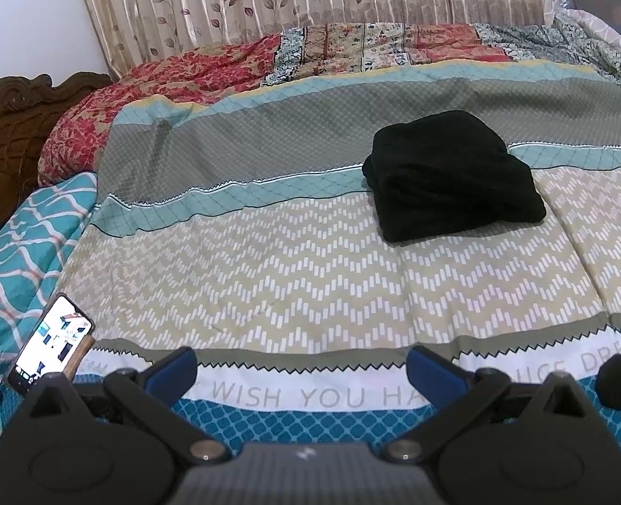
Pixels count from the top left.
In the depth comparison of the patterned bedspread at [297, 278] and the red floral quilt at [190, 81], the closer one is the patterned bedspread.
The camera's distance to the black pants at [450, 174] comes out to 0.340 meters.
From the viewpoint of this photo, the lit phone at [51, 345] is 0.344 meters away.
